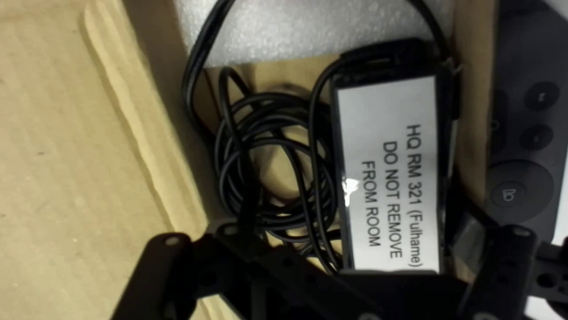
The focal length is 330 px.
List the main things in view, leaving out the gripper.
Cardboard box, black cable, labelled power adapter, white foam, dark remote
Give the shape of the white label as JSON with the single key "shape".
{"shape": "rectangle"}
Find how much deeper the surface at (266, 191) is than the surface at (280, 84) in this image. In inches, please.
It's 1.2 inches deeper.
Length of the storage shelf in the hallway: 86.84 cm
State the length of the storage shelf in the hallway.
86.84 cm
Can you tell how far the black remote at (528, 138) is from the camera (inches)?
5.8 inches.
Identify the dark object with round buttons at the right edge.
It looks like a remote control.
